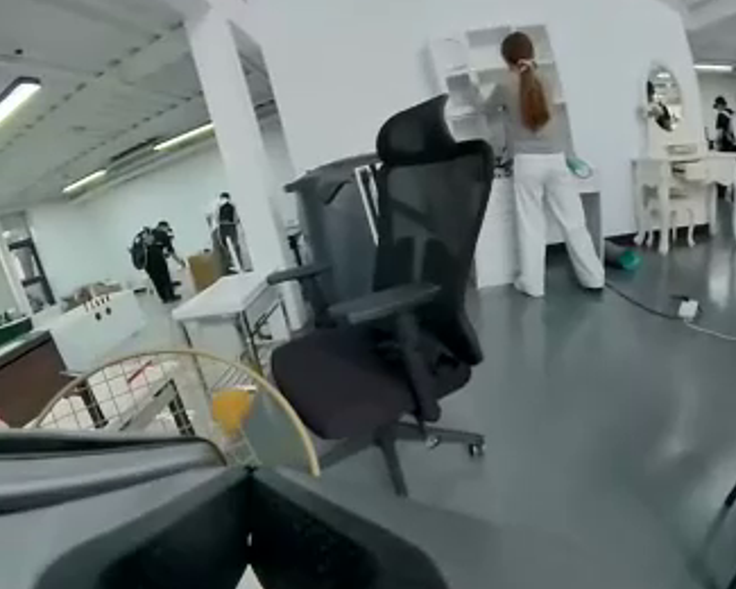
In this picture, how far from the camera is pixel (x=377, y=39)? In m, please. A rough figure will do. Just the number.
2.48
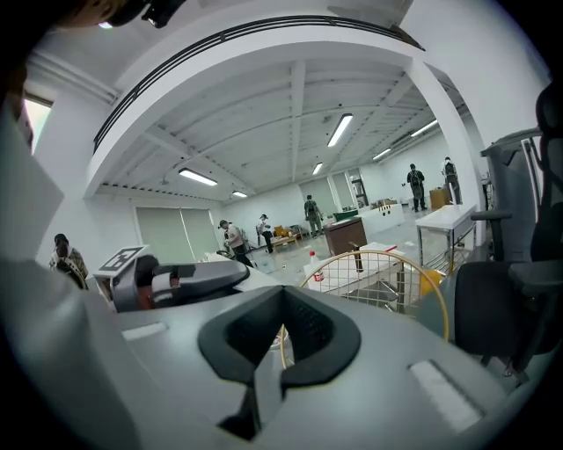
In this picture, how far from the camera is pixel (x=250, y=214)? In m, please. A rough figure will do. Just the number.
5.15
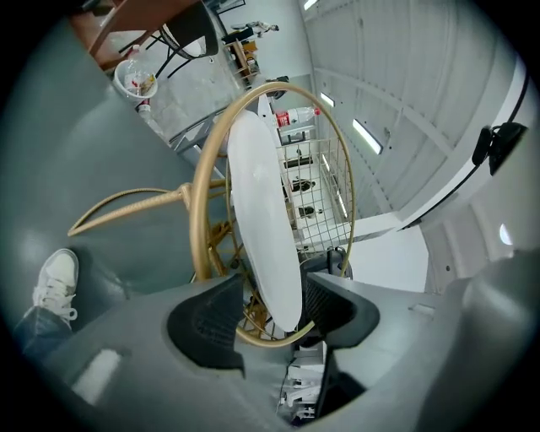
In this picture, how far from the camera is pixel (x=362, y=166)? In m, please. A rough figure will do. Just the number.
3.08
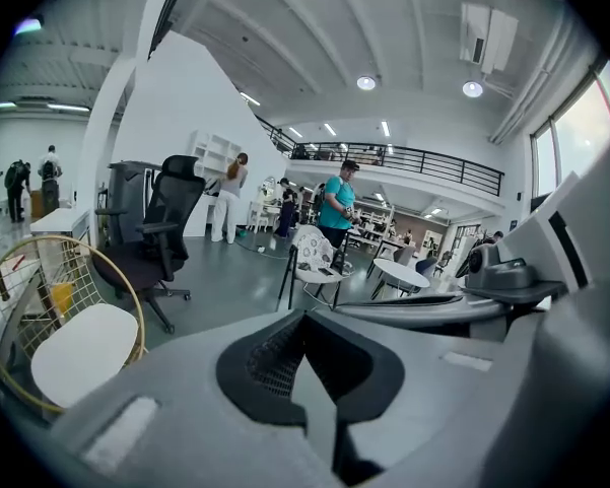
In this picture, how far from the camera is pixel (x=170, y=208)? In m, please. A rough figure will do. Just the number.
0.82
